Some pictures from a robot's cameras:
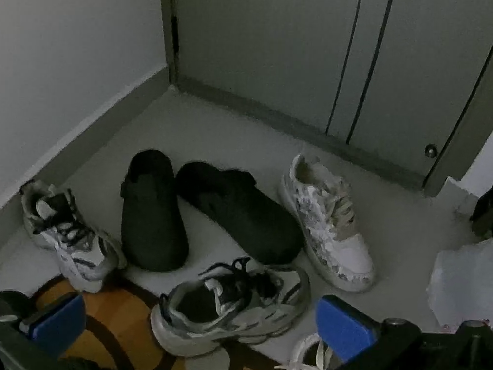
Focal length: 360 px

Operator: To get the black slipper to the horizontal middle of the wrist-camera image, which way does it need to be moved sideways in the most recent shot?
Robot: Right
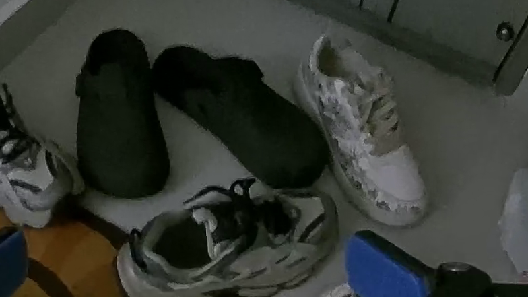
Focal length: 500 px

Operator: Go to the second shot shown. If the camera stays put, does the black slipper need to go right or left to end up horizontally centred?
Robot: Right
